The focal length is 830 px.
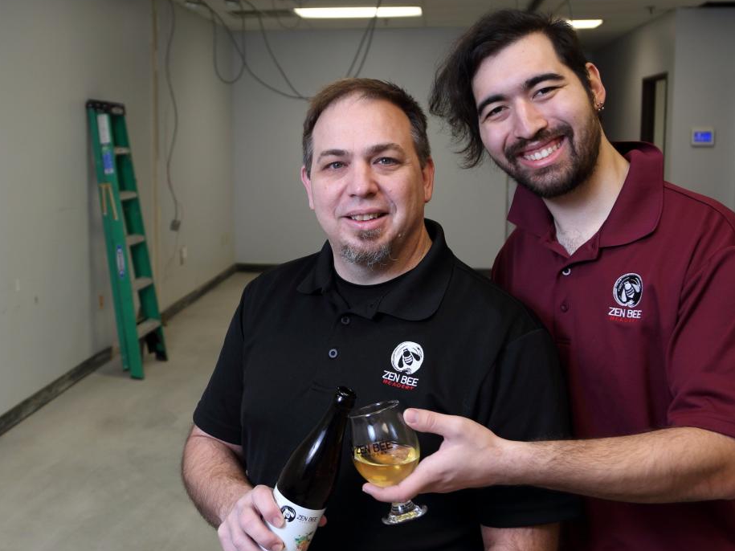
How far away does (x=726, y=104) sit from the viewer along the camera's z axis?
745cm

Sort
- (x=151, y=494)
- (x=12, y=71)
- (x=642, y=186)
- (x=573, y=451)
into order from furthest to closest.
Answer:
1. (x=12, y=71)
2. (x=151, y=494)
3. (x=642, y=186)
4. (x=573, y=451)

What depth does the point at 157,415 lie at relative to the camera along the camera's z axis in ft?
15.1

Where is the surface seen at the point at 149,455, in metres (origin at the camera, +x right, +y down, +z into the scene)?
(-1.06, 0.87, 4.05)

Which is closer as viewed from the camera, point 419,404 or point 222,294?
point 419,404

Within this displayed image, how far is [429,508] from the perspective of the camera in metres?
1.35

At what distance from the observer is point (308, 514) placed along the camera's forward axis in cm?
118

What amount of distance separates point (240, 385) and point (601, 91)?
34.5 inches

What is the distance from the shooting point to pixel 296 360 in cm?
146

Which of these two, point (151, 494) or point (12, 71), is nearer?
point (151, 494)

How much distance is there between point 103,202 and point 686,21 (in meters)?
5.38

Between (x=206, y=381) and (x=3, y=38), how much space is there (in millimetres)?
2284

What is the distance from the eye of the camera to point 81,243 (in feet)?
17.2

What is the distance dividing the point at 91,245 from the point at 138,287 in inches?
17.4

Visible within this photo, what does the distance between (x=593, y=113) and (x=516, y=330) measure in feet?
1.37

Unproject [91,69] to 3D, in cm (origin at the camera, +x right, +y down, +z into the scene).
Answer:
(-180, -135, 540)

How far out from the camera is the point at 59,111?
4905 mm

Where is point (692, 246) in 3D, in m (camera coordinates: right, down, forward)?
(0.51, -0.04, 1.32)

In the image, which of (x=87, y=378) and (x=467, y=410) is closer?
(x=467, y=410)

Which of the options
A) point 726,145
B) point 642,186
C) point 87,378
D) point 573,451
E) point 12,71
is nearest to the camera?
point 573,451

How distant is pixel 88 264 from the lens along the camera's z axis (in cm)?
538

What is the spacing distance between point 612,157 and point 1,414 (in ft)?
12.2

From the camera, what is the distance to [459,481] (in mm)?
1105
